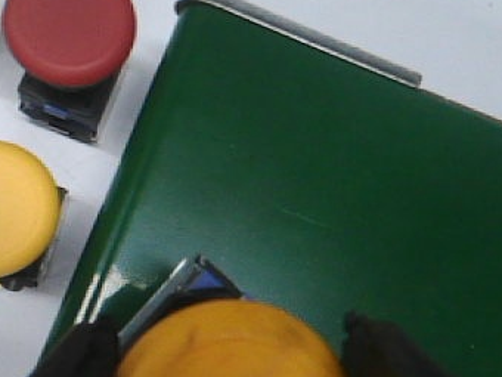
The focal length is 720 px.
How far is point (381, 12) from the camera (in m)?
0.311
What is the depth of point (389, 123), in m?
0.229
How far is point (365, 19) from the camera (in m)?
0.309
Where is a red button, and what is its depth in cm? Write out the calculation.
Pixel: (70, 24)
Opposite edges: (3, 23), (135, 23)
Size in the image = 135 - 3 = 132 px
Real size ~ 3.7 cm
Distance from the camera = focal length * real size / size in the image = 720 * 3.7 / 132 = 20.2 cm
